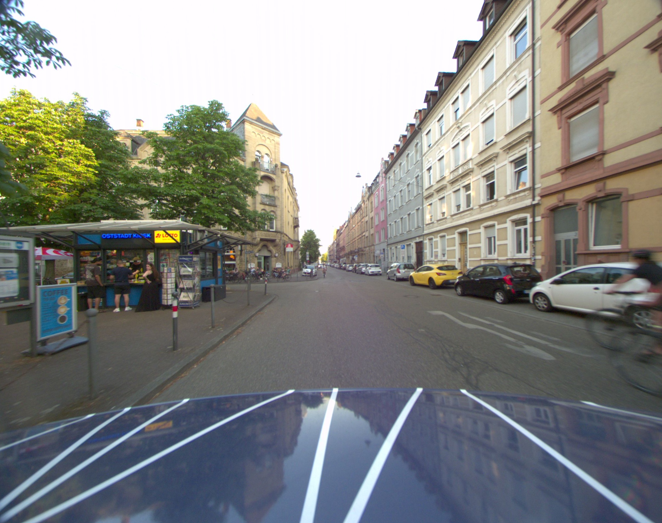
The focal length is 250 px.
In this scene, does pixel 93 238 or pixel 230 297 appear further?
pixel 230 297

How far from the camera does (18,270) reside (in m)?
4.02

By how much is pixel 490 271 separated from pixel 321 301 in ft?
22.8

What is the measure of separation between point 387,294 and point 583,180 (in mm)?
9302

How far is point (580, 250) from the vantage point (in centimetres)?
1012

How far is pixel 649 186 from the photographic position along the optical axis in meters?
7.97

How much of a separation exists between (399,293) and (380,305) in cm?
402

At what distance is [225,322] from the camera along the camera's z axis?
7.12 m

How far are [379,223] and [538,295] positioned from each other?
3767 cm

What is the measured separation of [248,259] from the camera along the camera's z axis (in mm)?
26862

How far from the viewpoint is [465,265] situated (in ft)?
61.7

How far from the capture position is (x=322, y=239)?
69.5 metres

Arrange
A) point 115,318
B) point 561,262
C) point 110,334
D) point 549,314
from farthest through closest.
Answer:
point 561,262 → point 115,318 → point 549,314 → point 110,334

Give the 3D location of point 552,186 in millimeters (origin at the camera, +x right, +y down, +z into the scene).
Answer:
(10251, -3452, 11319)

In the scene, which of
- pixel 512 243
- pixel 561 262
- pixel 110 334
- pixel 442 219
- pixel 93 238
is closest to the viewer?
pixel 110 334

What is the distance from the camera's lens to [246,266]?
26803 millimetres

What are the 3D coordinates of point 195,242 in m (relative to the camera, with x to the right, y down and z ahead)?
(-4.81, -0.65, 8.93)

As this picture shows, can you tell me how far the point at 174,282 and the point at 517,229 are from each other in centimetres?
1675

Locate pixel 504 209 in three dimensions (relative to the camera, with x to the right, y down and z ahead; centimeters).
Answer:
(1013, -300, 1431)

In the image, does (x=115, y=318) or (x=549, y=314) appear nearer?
(x=549, y=314)

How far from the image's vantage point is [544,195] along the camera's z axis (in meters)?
11.6

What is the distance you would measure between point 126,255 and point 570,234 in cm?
1889

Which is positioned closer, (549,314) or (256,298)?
(549,314)
